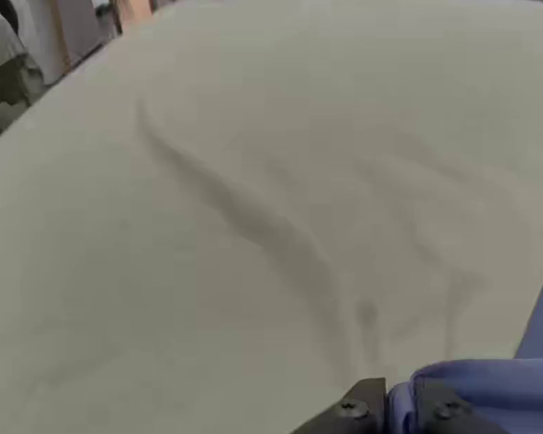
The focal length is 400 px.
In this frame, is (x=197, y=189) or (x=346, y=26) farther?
(x=346, y=26)

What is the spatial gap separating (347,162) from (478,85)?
22.4cm

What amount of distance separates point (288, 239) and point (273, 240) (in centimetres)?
1.1

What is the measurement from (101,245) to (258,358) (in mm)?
183

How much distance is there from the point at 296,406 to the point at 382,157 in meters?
0.229

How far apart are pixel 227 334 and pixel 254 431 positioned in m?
0.065

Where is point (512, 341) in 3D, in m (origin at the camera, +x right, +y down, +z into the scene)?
(0.138, 0.077, 0.198)

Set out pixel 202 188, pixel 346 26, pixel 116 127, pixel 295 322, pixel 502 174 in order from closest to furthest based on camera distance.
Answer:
pixel 295 322 < pixel 502 174 < pixel 202 188 < pixel 116 127 < pixel 346 26

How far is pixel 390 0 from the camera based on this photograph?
72.6 cm

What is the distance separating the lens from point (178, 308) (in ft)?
0.896

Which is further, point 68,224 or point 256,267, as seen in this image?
point 68,224

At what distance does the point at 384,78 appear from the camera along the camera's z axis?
0.460m

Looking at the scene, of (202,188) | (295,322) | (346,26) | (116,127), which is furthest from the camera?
(346,26)

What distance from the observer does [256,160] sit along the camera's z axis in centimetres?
37.6

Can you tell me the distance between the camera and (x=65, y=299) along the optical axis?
0.301 meters

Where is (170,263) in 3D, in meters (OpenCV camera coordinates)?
(-0.078, 0.035, 0.304)

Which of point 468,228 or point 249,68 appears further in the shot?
point 249,68

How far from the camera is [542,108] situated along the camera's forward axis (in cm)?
36.4

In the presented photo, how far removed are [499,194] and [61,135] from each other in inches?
21.53

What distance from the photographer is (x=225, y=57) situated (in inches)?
23.51

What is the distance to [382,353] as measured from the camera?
217mm

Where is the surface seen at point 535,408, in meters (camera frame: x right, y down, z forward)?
(0.107, 0.086, 0.131)

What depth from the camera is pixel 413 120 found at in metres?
0.383
